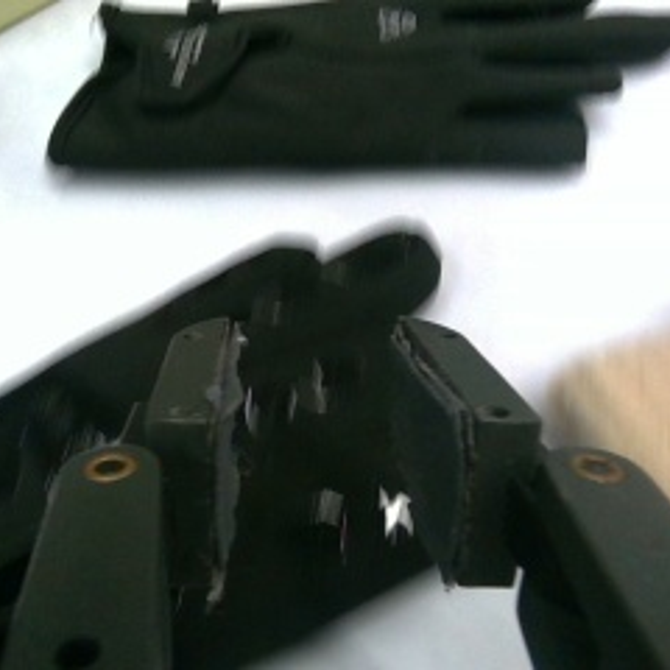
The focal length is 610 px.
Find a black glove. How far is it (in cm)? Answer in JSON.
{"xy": [350, 82], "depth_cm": 22.4}
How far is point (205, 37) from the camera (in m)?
0.239
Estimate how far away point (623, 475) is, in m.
0.068
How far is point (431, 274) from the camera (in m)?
0.179
